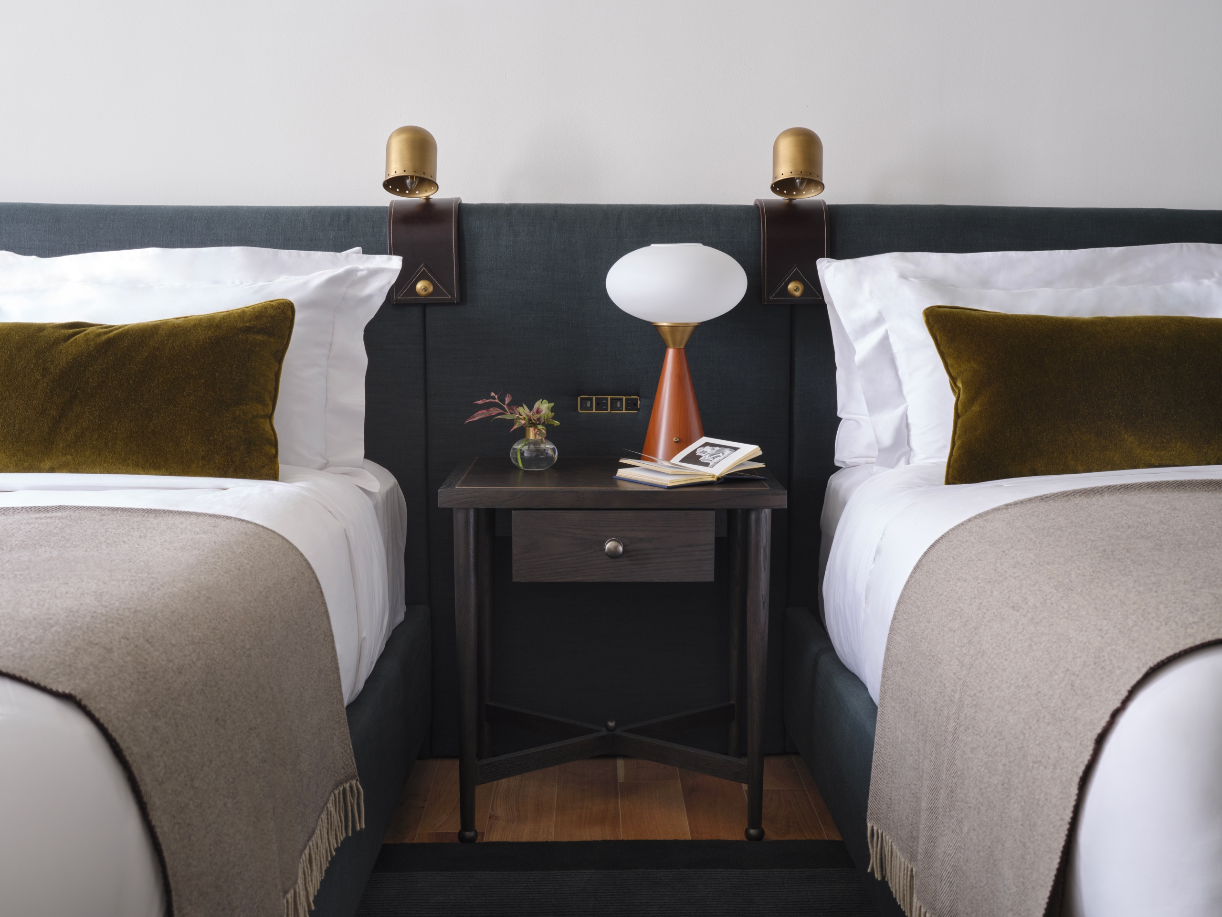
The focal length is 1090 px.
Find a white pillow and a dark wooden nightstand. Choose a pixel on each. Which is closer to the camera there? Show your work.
White pillow: pixel (847, 393), depth ≈ 205.9 cm
Dark wooden nightstand: pixel (592, 553), depth ≈ 179.3 cm
Depths: 179.3 < 205.9
Closer: dark wooden nightstand
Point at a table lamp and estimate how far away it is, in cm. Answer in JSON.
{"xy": [675, 318], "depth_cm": 191.3}
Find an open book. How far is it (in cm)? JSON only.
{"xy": [695, 465], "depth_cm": 183.3}
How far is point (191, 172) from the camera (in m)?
2.252
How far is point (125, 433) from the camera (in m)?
1.661
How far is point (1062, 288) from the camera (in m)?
1.970
